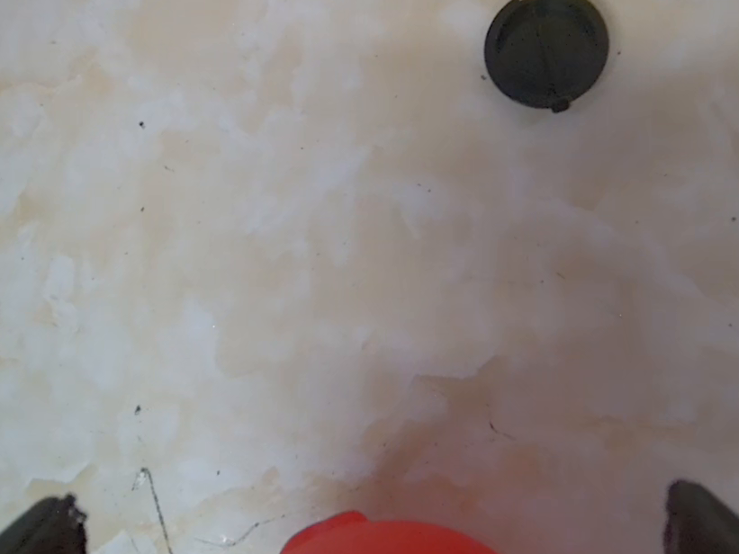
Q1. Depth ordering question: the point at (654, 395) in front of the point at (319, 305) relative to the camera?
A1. yes

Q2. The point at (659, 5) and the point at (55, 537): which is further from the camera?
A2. That's the point at (659, 5).

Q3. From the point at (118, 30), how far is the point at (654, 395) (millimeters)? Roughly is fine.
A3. My estimate is 233 millimetres.

